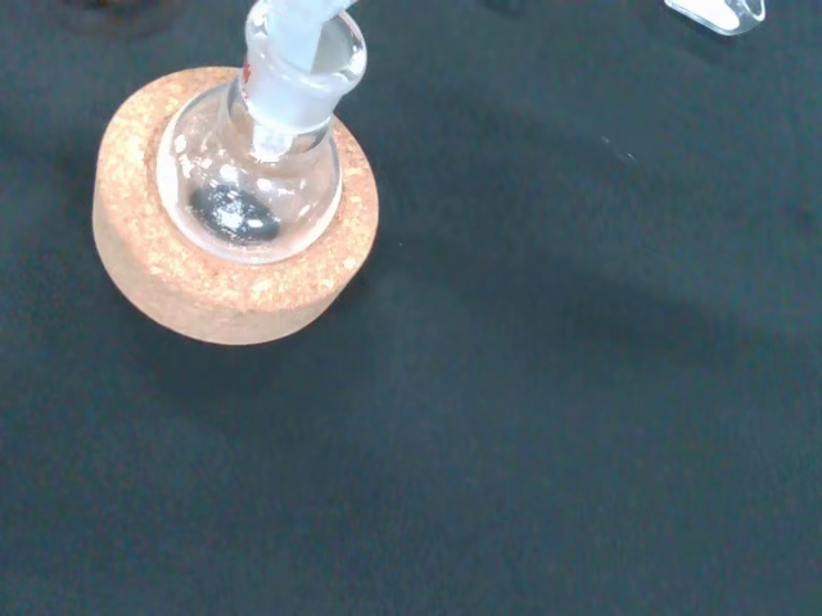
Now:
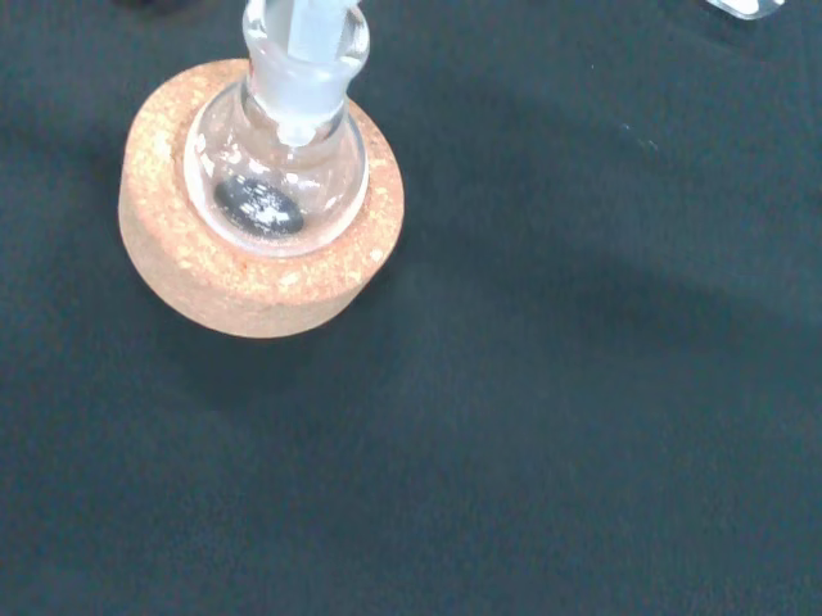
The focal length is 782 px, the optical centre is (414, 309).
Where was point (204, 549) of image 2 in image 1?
[172, 558]
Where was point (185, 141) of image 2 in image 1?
[158, 147]
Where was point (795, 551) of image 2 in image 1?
[771, 563]
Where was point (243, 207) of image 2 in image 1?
[216, 213]
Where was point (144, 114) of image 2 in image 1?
[118, 120]
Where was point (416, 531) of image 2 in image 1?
[388, 541]
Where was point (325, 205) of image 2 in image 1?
[299, 213]
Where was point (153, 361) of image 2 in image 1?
[124, 367]
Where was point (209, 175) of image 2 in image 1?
[186, 177]
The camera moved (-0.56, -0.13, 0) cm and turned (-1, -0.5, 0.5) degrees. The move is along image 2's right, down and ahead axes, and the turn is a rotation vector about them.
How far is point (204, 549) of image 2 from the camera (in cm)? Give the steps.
Match in image 1: (172, 558)
Lens distortion: small
Corrected for the turn = (172, 558) rotated by (1, 0.5, -0.5) degrees = (183, 544)
Parallax in x = 183 − 204 = -21 px
Pixels from centre = 183 − 414 = -231 px
Depth = (focal length × move right − pixels from centre × move ahead) / parallax = (782 × (-0.56) − (-231) × 0) / (-21) = (-437.92 − 0) / (-21) = -437.92 / (-21) = 20.9 cm
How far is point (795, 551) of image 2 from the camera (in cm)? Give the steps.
Match in image 1: (771, 563)
Lens distortion: small
Corrected for the turn = (771, 563) rotated by (1, 0.5, -0.5) degrees = (779, 546)
Parallax in x = 779 − 795 = -16 px
Pixels from centre = 779 − 414 = 365 px
Depth = (focal length × move right − pixels from centre × move ahead) / parallax = (782 × (-0.56) − 365 × 0) / (-16) = (-437.92 − 0) / (-16) = -437.92 / (-16) = 27.4 cm
